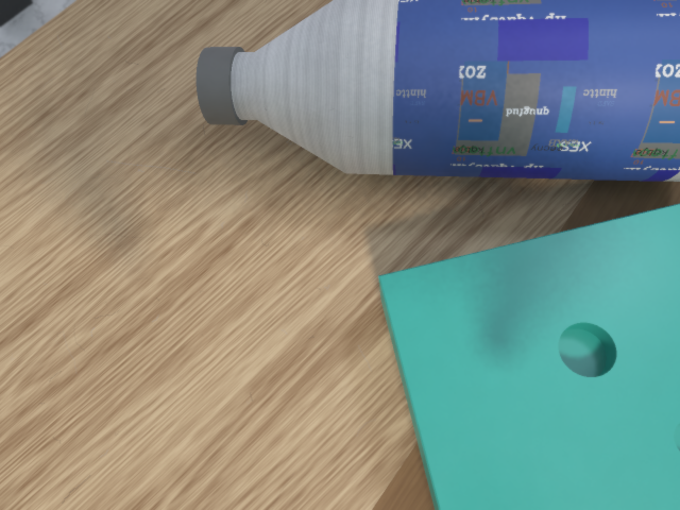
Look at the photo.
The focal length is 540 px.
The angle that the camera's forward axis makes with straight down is 21°.
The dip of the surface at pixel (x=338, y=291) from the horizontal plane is 0°.
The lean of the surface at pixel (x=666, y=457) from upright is 90°.
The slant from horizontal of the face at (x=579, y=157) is 81°.
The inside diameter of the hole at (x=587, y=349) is 1.7 cm.
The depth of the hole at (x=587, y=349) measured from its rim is 0.9 cm.
